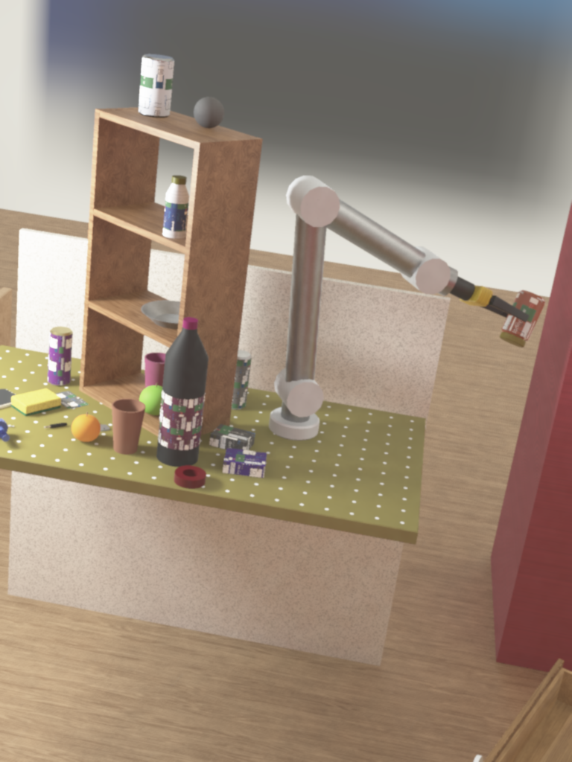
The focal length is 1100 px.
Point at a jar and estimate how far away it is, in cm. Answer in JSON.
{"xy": [518, 327], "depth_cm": 256.7}
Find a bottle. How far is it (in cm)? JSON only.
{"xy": [182, 398], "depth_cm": 223.4}
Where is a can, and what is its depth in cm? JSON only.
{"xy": [59, 356], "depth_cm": 255.9}
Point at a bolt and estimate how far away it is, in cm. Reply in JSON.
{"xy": [4, 430], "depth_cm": 229.2}
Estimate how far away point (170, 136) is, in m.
2.19
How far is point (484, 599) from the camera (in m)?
3.52
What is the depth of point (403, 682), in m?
3.07
